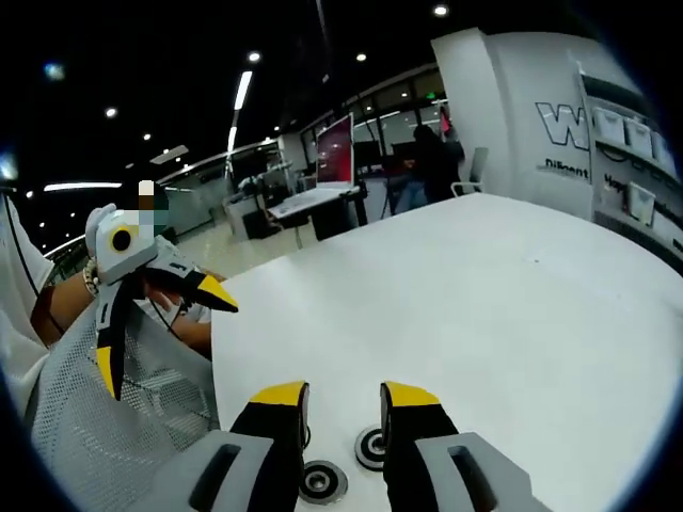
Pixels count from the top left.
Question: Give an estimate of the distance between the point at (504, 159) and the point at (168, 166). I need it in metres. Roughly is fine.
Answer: ~5.6 m

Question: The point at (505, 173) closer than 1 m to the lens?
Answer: no

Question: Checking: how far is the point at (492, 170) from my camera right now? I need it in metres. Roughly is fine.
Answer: ~1.5 m

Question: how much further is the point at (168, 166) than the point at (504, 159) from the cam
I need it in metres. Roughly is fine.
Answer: ~2.0 m

